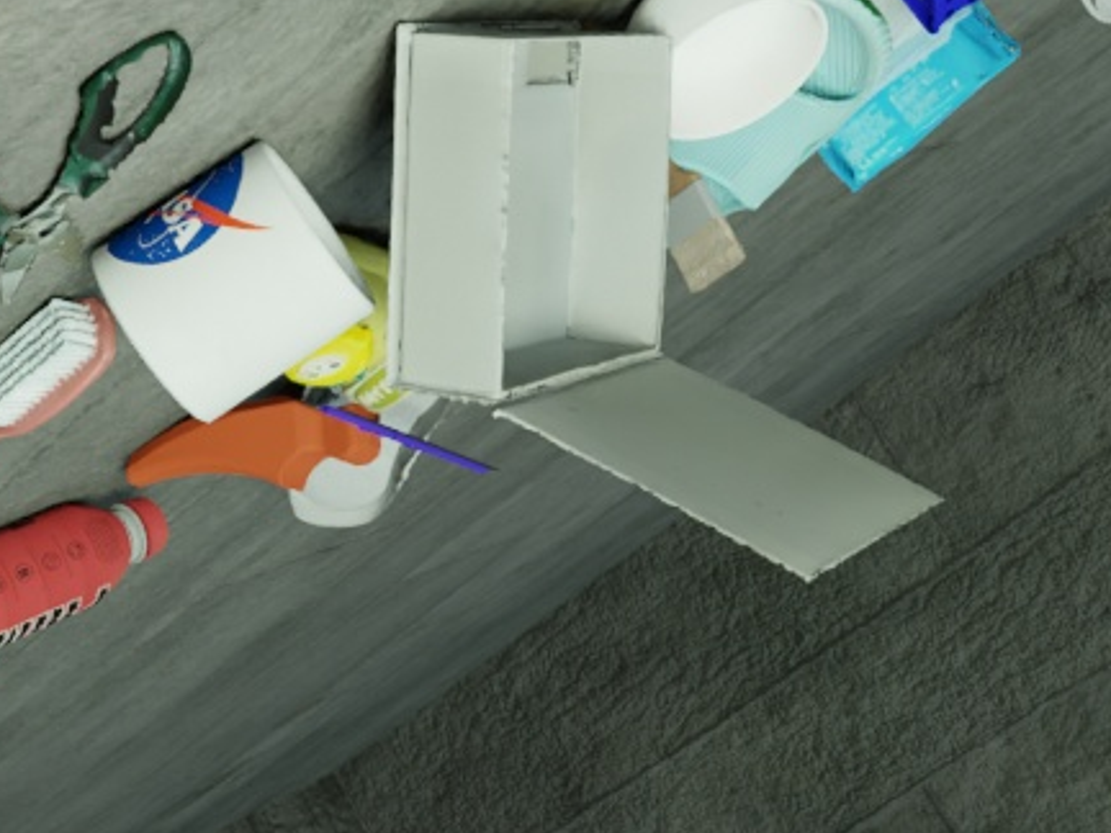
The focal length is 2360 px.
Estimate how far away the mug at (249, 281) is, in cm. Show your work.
Edges: (132, 347), (326, 216)
Actual size ≈ 10.5 cm
Size in pixels = sqrt((326 - 132)^2 + (347 - 216)^2) = 234 px
Depth = focal length * actual size / size in pixels = 2360 * 10.5 / 234 = 105.9 cm
